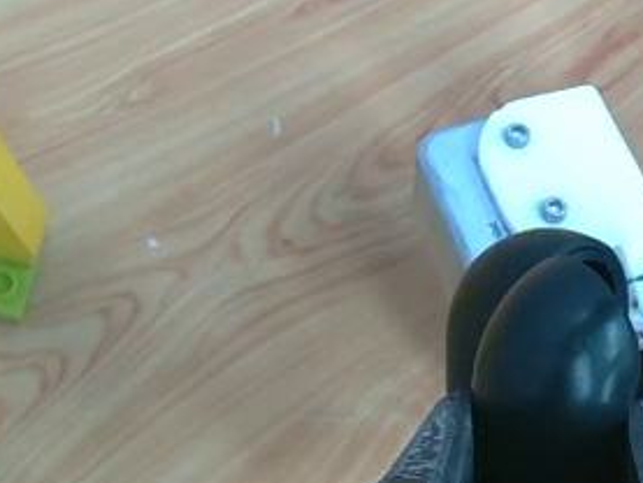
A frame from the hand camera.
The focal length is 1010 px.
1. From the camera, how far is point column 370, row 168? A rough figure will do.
39 cm.
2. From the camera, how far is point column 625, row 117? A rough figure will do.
43 cm.
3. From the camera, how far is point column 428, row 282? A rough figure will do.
38 cm.
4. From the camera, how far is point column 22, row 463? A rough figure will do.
33 cm.
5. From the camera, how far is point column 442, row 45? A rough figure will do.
42 cm.
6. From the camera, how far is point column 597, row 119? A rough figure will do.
22 cm.
